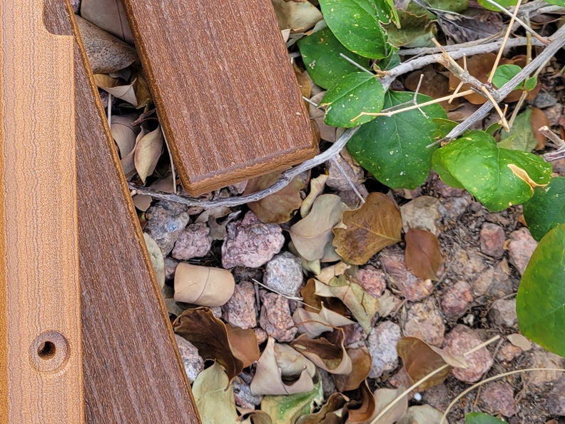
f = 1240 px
Input: What's the minimum gripper opening that fits around the leaf with holes seen at (490, 170)?
[1] 79 mm
[2] 37 mm
Output: [2] 37 mm
Input: please estimate depth for the leaf with holes seen at (490, 170)
[1] 5542 mm
[2] 714 mm
[3] 2799 mm
[4] 1414 mm
Output: [2] 714 mm
Input: Looking at this picture, how long is the leaf with holes seen at (490, 170)?
[1] 67 mm
[2] 134 mm
[3] 268 mm
[4] 33 mm
Output: [1] 67 mm
